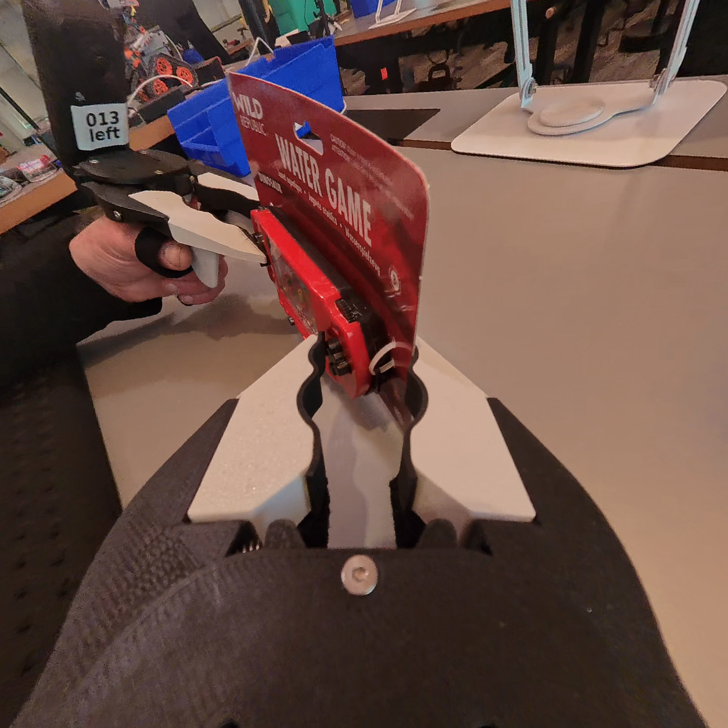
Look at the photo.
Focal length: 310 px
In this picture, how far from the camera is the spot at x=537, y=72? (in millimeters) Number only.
1543
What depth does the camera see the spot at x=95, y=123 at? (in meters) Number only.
0.217
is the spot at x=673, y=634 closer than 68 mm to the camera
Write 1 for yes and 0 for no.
0
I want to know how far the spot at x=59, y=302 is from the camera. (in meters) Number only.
0.291
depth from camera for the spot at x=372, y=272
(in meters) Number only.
0.123
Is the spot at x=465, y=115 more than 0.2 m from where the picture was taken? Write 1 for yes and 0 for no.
1
